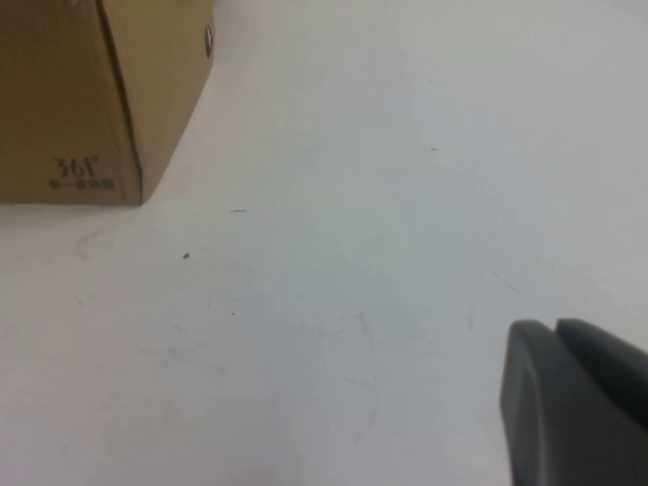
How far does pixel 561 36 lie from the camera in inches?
21.27

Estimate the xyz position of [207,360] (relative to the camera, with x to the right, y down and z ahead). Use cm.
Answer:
(-5.3, 4.8, 28.2)

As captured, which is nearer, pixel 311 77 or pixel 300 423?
pixel 300 423

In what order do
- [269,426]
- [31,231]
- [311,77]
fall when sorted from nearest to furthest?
[269,426], [31,231], [311,77]

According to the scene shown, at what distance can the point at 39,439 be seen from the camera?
0.832 feet

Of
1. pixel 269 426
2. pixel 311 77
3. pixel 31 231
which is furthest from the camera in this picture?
pixel 311 77

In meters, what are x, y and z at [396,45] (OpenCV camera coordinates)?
(0.065, -0.185, 0.540)

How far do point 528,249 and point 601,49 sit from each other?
0.280m

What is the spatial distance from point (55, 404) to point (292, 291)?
11.9cm

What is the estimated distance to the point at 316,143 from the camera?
42.1cm

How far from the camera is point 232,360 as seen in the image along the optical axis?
0.922 ft

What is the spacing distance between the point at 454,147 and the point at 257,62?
0.658 feet

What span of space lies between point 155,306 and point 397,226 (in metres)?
0.140

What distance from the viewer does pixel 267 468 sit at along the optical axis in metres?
0.242

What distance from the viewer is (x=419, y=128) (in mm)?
432

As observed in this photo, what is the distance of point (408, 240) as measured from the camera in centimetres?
34.1

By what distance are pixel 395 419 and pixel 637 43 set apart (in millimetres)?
440

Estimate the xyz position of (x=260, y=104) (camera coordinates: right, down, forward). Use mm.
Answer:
(-46, -114, 464)

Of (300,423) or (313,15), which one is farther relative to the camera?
(313,15)

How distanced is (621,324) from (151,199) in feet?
0.879

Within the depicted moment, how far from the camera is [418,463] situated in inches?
9.55

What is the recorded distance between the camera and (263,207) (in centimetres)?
36.8
